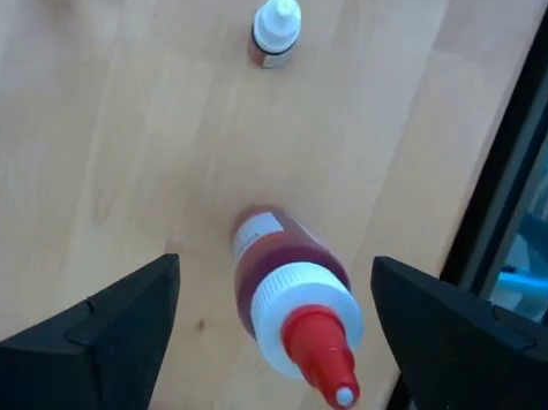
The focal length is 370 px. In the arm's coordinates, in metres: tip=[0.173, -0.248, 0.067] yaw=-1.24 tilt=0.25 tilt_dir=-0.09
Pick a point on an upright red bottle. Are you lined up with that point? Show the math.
Upright red bottle: at (293, 297)
Where the gripper would land: (274, 271)
Gap right in the image ≈ 0.002 m
Gap up in the image ≈ -0.001 m
Image right, in the arm's axes = (cos(yaw), sin(yaw)) = (cos(-1.24), sin(-1.24)) = (0.325, -0.946)
Image up, in the arm's axes = (-sin(yaw), cos(yaw)) = (0.946, 0.325)
Move = gap right × image right + gap up × image up = 0.002 × (0.325, -0.946) + (-0.001) × (0.946, 0.325) = (0.000, -0.002) m
Goal = tip + move = (0.173, -0.248) + (0.000, -0.002) = (0.173, -0.250) m
Length of the move = √(0.000² + (-0.002)²) = 0.002 m
Lined up (within 0.02 m)? 0.002 < 0.02, so yes
